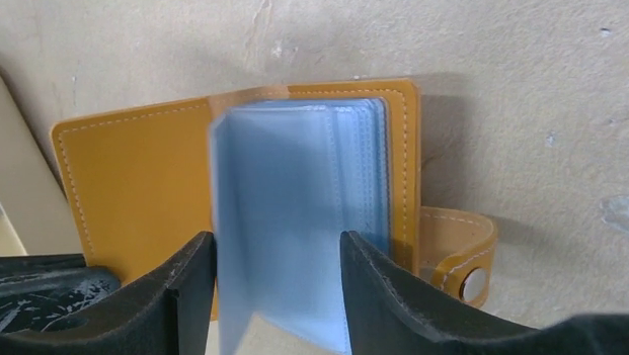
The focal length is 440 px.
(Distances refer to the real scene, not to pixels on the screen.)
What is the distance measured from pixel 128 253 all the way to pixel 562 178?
0.155 m

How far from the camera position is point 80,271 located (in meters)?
0.161

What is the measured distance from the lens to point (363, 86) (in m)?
0.135

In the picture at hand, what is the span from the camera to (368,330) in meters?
0.101

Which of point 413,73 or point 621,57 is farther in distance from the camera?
point 413,73

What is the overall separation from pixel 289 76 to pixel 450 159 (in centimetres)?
7.1

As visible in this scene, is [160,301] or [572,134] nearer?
[160,301]

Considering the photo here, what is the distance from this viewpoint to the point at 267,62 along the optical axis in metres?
0.182

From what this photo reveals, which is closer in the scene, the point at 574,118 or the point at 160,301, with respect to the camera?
the point at 160,301

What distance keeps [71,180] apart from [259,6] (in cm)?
9.9

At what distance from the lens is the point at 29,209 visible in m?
0.260

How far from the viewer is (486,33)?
0.140 metres

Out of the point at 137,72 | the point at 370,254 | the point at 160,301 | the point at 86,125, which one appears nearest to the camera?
the point at 160,301

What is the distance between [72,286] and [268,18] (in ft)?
0.425

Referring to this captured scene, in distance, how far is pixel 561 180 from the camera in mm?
141

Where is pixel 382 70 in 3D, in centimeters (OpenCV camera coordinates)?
(2.4, -3.8, 15.9)

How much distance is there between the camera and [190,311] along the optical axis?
102 millimetres

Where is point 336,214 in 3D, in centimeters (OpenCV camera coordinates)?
(0.7, 1.2, 14.3)

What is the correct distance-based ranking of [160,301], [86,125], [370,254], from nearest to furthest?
[160,301]
[370,254]
[86,125]

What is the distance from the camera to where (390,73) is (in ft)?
0.518

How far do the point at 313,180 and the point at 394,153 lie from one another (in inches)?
1.10

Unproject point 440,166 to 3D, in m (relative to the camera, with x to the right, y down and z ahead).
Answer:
(0.044, -0.004, 0.158)
